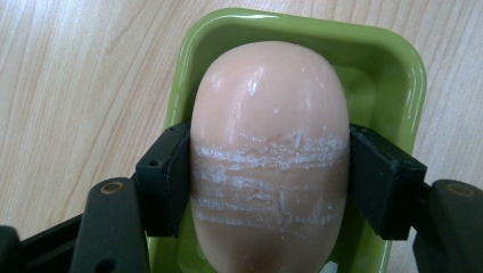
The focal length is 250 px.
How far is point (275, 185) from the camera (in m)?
0.070
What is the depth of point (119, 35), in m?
0.141
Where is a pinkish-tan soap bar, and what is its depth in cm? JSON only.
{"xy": [270, 122], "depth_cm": 6.9}
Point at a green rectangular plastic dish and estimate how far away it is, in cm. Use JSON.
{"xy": [375, 59], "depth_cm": 10.1}
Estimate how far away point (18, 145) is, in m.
0.149
